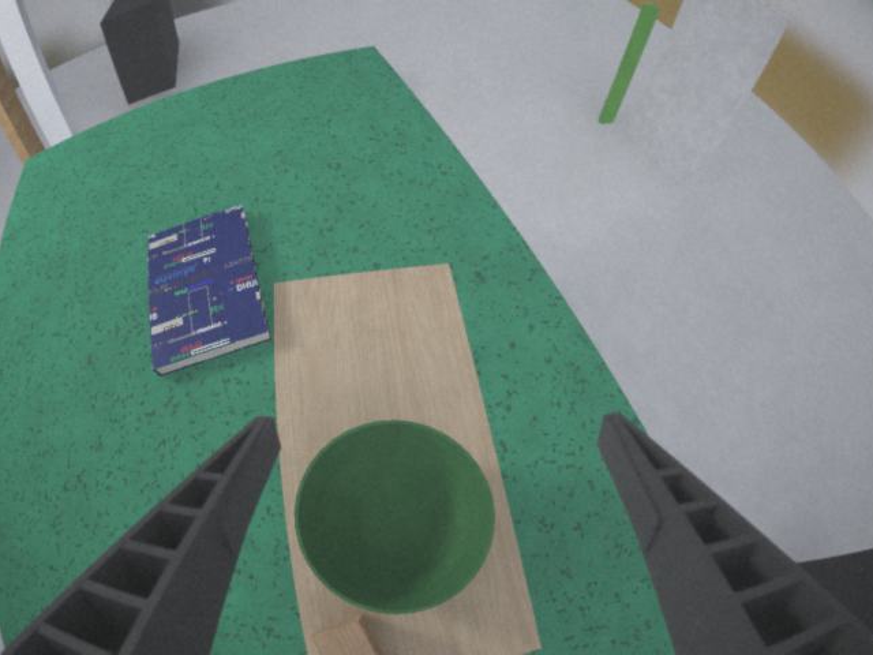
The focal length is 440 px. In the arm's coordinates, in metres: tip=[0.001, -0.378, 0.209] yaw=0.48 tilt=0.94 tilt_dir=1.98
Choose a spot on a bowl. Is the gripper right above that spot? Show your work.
Bowl: pixel (394, 516)
Going straight down, the gripper lands at: (407, 523)
Error right in the image ~ -0.012 m
Error up in the image ~ 0.006 m
Image right, in the arm's axes = (cos(yaw), sin(yaw)) = (cos(0.48), sin(0.48)) = (0.887, 0.462)
Image up, in the arm's axes = (-sin(yaw), cos(yaw)) = (-0.462, 0.887)
Move = error right * image right + error up * image up = -0.012 * (0.887, 0.462) + 0.006 * (-0.462, 0.887) = (-0.013, 0.000) m
Goal = tip + move = (0.001, -0.378) + (-0.013, 0.000) = (-0.012, -0.378) m
Distance to move = sqrt((-0.013)**2 + 0.000**2) = 0.013 m
Lined up (within 0.02 m)? 0.013 < 0.02, so yes
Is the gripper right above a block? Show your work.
Block: pixel (347, 637)
Going straight down, the gripper lands at: (407, 523)
Error right in the image ~ -0.048 m
Error up in the image ~ -0.100 m
Image right, in the arm's axes = (cos(yaw), sin(yaw)) = (cos(0.48), sin(0.48)) = (0.887, 0.462)
Image up, in the arm's axes = (-sin(yaw), cos(yaw)) = (-0.462, 0.887)
Move = error right * image right + error up * image up = -0.048 * (0.887, 0.462) + (-0.100) * (-0.462, 0.887) = (0.004, -0.111) m
Goal = tip + move = (0.001, -0.378) + (0.004, -0.111) = (0.005, -0.489) m
Distance to move = sqrt(0.004**2 + (-0.111)**2) = 0.111 m
Lined up (within 0.02 m)? 0.111 >= 0.02, so no
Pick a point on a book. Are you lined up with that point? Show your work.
Book: pixel (203, 292)
Going straight down, the gripper lands at: (407, 523)
Error right in the image ~ -0.234 m
Error up in the image ~ 0.224 m
Image right, in the arm's axes = (cos(yaw), sin(yaw)) = (cos(0.48), sin(0.48)) = (0.887, 0.462)
Image up, in the arm's axes = (-sin(yaw), cos(yaw)) = (-0.462, 0.887)
Move = error right * image right + error up * image up = -0.234 * (0.887, 0.462) + 0.224 * (-0.462, 0.887) = (-0.311, 0.091) m
Goal = tip + move = (0.001, -0.378) + (-0.311, 0.091) = (-0.310, -0.287) m
Distance to move = sqrt((-0.311)**2 + 0.091**2) = 0.324 m
Lined up (within 0.02 m)? 0.324 >= 0.02, so no
